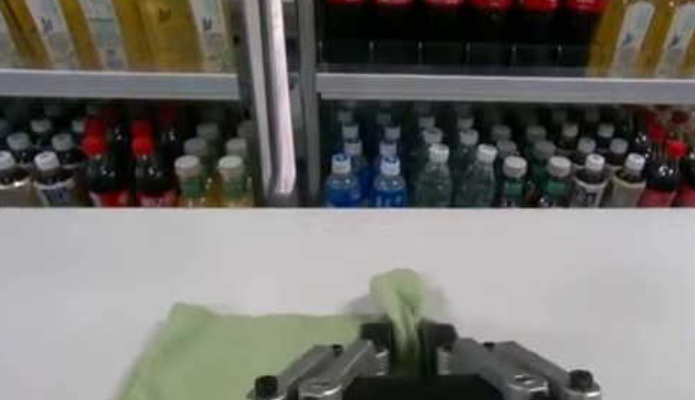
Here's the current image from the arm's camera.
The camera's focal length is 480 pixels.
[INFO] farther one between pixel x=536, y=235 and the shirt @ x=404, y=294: Pixel x=536, y=235
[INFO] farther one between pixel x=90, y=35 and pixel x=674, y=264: Pixel x=90, y=35
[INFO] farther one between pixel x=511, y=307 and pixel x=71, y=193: Pixel x=71, y=193
